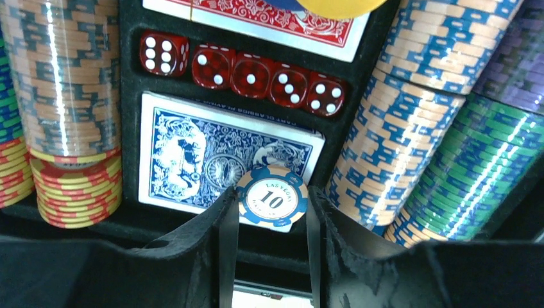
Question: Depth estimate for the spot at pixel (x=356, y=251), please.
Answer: Looks like 0.033 m.

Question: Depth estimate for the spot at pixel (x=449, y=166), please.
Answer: Looks like 0.131 m.

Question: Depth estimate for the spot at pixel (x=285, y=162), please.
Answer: Looks like 0.144 m.

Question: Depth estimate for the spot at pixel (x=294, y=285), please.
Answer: Looks like 0.069 m.

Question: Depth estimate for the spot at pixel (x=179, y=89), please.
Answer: Looks like 0.133 m.

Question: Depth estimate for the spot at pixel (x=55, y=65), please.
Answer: Looks like 0.103 m.

